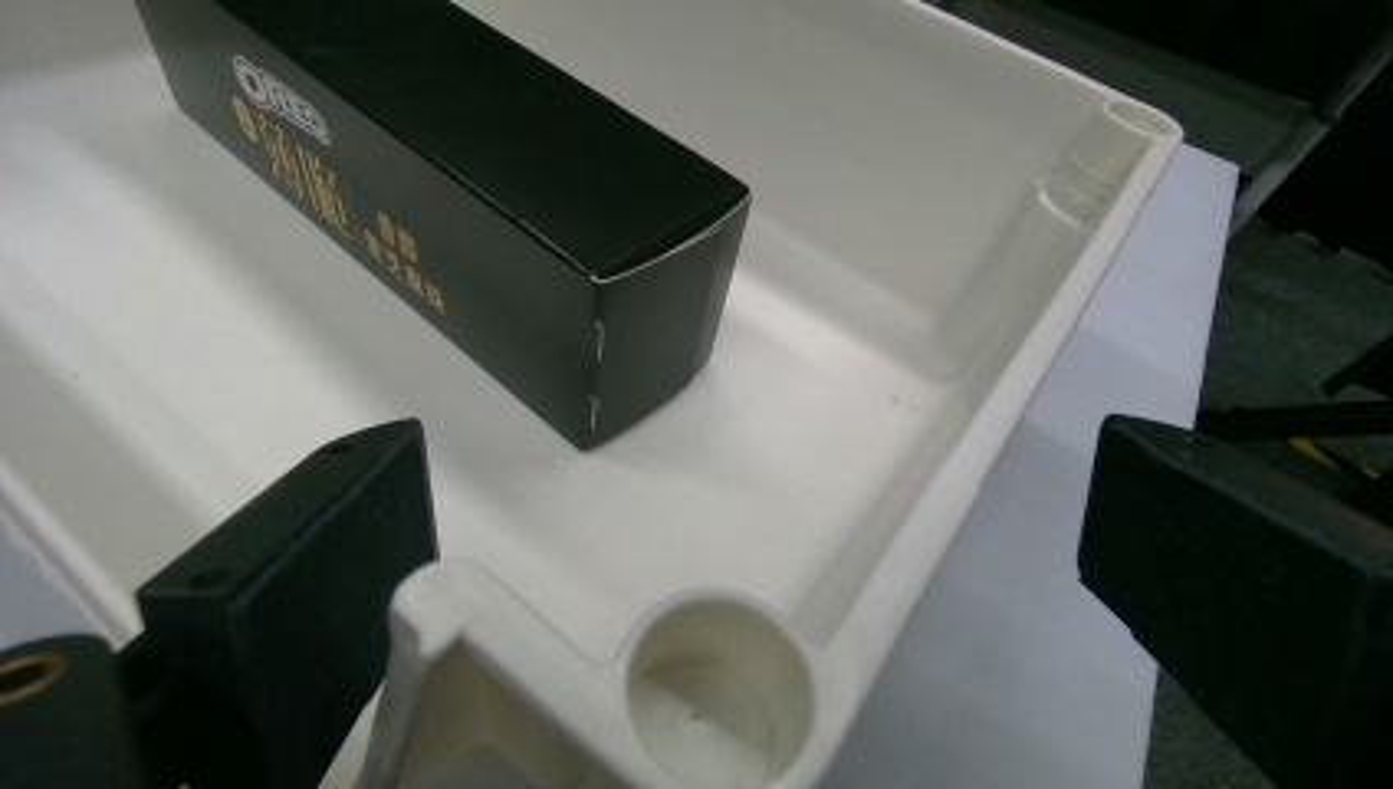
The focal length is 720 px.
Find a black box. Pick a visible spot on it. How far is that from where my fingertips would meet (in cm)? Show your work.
Where the fingertips would meet: pixel (751, 435), depth ~ 11.2 cm
Black box: pixel (530, 212), depth ~ 13.7 cm
Forward = object depth - fingertip depth = 13.7 - 11.2 = 2.5 cm
Right of the fingertips ~ -4.0 cm
Down from the fingertips ~ -4.1 cm
Distance = sqrt(forward**2 + right**2 + down**2) = sqrt(2.5**2 + (-4.0)**2 + (-4.1)**2) = 6.2 cm
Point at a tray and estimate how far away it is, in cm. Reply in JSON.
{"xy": [799, 511], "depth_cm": 17.2}
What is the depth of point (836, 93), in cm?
20.9
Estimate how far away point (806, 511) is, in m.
0.17
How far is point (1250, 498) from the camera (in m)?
0.07
